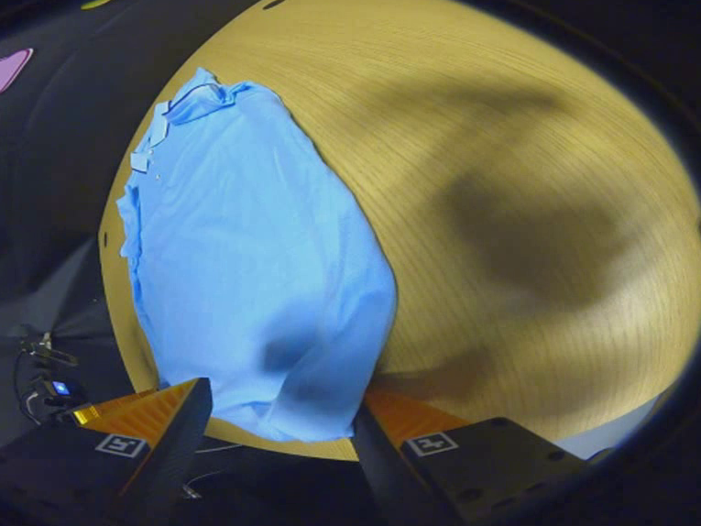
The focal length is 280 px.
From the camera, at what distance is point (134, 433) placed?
0.06m

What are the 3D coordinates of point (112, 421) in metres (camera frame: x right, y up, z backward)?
(-0.086, -0.071, -0.057)

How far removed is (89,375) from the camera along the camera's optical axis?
0.64 meters

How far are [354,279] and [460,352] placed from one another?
0.07 meters

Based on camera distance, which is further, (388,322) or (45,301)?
(45,301)

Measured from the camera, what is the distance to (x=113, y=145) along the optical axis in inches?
15.58

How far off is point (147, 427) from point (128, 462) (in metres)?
0.03

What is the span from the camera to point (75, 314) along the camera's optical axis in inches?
22.27

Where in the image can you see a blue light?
[57, 385]

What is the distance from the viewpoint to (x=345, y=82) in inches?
6.19

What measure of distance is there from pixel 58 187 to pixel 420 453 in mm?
808

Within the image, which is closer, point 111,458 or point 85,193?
point 111,458

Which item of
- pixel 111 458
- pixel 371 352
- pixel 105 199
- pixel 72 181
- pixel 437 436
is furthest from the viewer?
pixel 105 199

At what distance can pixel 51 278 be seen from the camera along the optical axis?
450 mm

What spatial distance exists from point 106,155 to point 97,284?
0.54m

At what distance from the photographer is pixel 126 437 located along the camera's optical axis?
50 mm

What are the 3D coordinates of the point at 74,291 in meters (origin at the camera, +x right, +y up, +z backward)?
(-0.876, -0.089, -0.550)

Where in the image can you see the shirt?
(253, 270)

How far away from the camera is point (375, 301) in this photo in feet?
0.46
